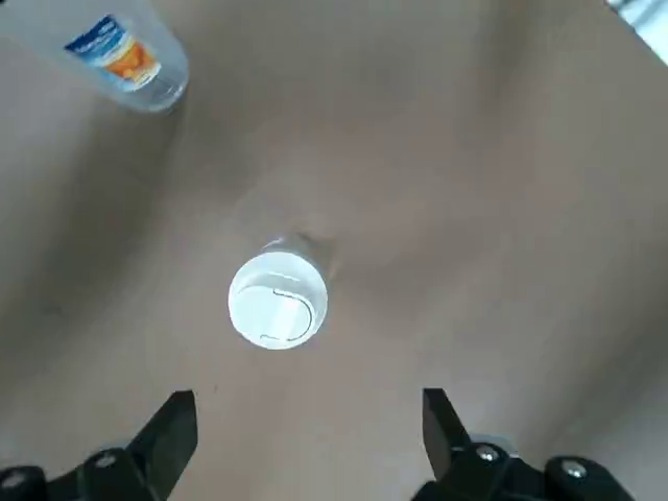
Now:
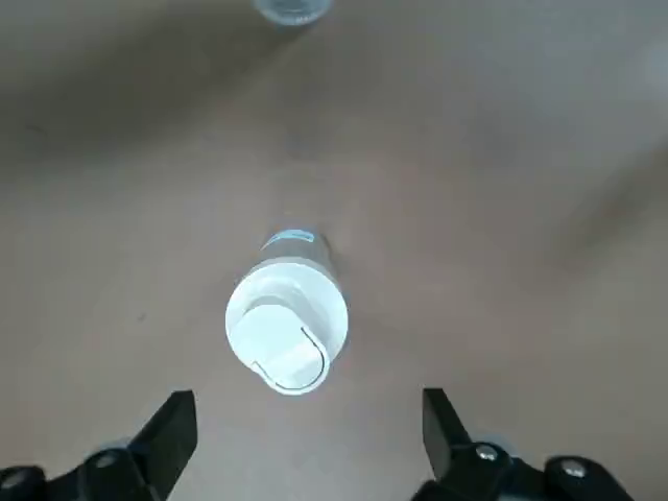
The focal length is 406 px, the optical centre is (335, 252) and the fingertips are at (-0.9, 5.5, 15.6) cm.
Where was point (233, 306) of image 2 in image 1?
[230, 301]
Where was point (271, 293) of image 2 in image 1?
[248, 284]
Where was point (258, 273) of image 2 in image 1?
[238, 275]
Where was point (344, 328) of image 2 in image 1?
[322, 279]
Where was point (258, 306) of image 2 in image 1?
[241, 291]
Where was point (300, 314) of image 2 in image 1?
[272, 285]
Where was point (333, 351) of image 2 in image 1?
[315, 297]
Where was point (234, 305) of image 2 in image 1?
[230, 300]
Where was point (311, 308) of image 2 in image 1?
[284, 278]
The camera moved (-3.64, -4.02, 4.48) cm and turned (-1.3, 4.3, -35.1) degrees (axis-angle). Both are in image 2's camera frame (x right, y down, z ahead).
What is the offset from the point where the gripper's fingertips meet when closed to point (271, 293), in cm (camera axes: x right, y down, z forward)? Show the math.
Same point in image 1: (248, 284)
Lens distortion: small
Corrected for the turn = (248, 284) rotated by (1.3, -4.3, 35.1) degrees = (218, 210)
Disparity in y = 210 - 293 = -83 px
Pixels from centre = 210 - 252 = -42 px
Depth = (focal length * move down - pixels from centre * move ahead) / disparity = (406 * (-4.02) - (-42) * 4.48) / (-83) = (-1632.12 - (-188.16)) / (-83) = -1443.96 / (-83) = 17.4 cm
Right of the camera = (x - centre x) * depth / focal length = (271 - 335) * 17.4 / 406 = -2.7 cm
Down from the camera = (y - centre y) * depth / focal length = (293 - 252) * 17.4 / 406 = 1.8 cm
Offset = (right, down, depth) - fingertips = (-2.7, 1.8, 17.4) - (-0.9, 5.5, 15.6) = (-1.8, -3.7, 1.8) cm
Would closing now pinch that exact spot? no
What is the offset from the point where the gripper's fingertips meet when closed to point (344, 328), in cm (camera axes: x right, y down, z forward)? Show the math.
Same point in image 1: (322, 279)
Lens distortion: small
Corrected for the turn = (322, 279) rotated by (1.3, -4.3, 35.1) degrees = (283, 249)
Disparity in y = 249 - 328 = -79 px
Pixels from centre = 249 - 252 = -3 px
Depth = (focal length * move down - pixels from centre * move ahead) / disparity = (406 * (-4.02) - (-3) * 4.48) / (-79) = (-1632.12 - (-13.44)) / (-79) = -1618.68 / (-79) = 20.5 cm
Right of the camera = (x - centre x) * depth / focal length = (344 - 335) * 20.5 / 406 = 0.5 cm
Down from the camera = (y - centre y) * depth / focal length = (328 - 252) * 20.5 / 406 = 3.8 cm
Offset = (right, down, depth) - fingertips = (0.5, 3.8, 20.5) - (-0.9, 5.5, 15.6) = (1.4, -1.7, 4.9) cm
Would closing now pinch that exact spot? no
